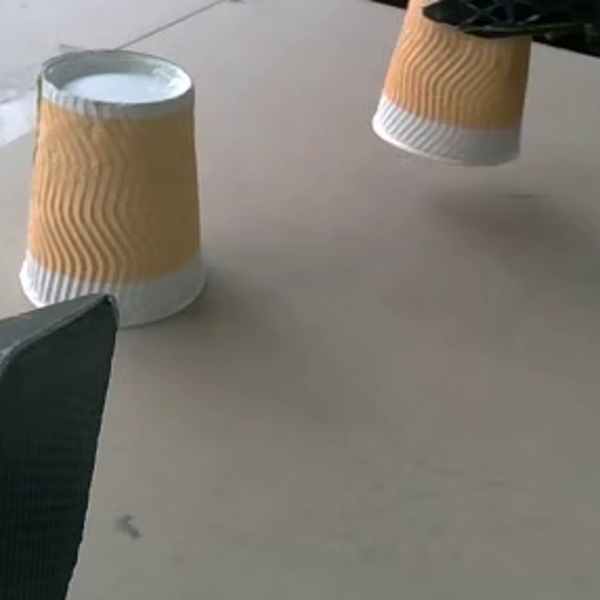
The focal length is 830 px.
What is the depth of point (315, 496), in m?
0.248
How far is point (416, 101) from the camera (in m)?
0.410
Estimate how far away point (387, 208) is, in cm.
40.7
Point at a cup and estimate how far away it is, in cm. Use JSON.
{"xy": [112, 229], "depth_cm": 29.0}
